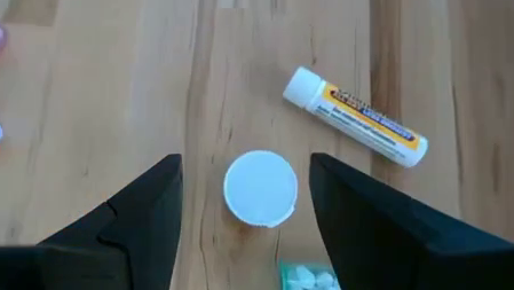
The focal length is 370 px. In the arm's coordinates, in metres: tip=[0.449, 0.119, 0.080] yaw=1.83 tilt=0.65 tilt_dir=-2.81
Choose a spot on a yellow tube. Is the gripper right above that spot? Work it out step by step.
Yellow tube: at (360, 116)
Spot straight below the gripper: (250, 175)
Gap right in the image ≈ 0.055 m
Gap up in the image ≈ 0.031 m
Image right, in the arm's axes = (cos(yaw), sin(yaw)) = (cos(1.83), sin(1.83)) = (-0.256, 0.967)
Image up, in the arm's axes = (-sin(yaw), cos(yaw)) = (-0.967, -0.256)
Move = gap right × image right + gap up × image up = 0.055 × (-0.256, 0.967) + 0.031 × (-0.967, -0.256) = (-0.044, 0.045) m
Target = tip + move = (0.449, 0.119) + (-0.044, 0.045) = (0.405, 0.164) m
Distance to move = √((-0.044)² + 0.045²) = 0.063 m
Lined up (within 0.02 m)? 0.063 ≥ 0.02, so no
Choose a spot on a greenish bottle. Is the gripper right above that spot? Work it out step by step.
Greenish bottle: at (311, 285)
Spot straight below the gripper: (250, 175)
Gap right in the image ≈ 0.029 m
Gap up in the image ≈ -0.046 m
Image right, in the arm's axes = (cos(yaw), sin(yaw)) = (cos(1.83), sin(1.83)) = (-0.256, 0.967)
Image up, in the arm's axes = (-sin(yaw), cos(yaw)) = (-0.967, -0.256)
Move = gap right × image right + gap up × image up = 0.029 × (-0.256, 0.967) + (-0.046) × (-0.967, -0.256) = (0.037, 0.040) m
Target = tip + move = (0.449, 0.119) + (0.037, 0.040) = (0.486, 0.159) m
Distance to move = √(0.037² + 0.040²) = 0.054 m
Lined up (within 0.02 m)? 0.054 ≥ 0.02, so no
